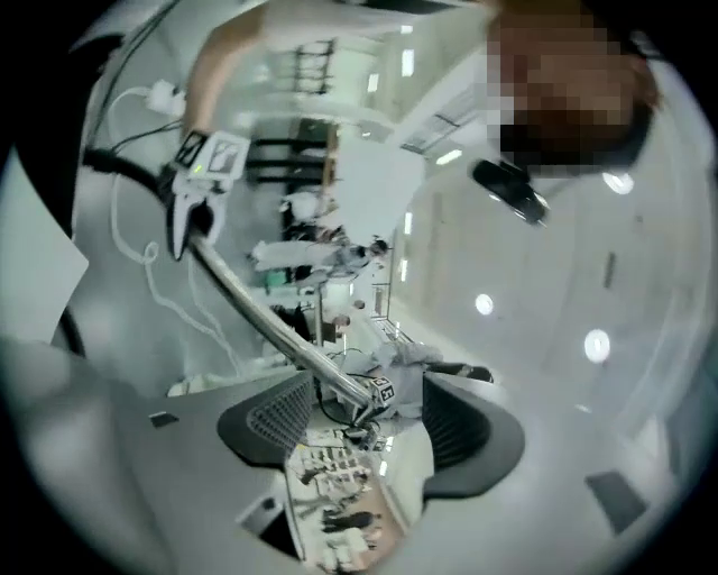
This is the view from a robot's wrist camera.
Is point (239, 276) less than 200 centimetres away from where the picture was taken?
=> Yes.
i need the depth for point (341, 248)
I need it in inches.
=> Approximately 74.5 inches.
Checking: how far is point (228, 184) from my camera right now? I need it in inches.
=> Approximately 37.0 inches.
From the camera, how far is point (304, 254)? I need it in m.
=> Approximately 1.762 metres.
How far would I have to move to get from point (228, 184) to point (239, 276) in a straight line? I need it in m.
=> Approximately 0.788 metres.
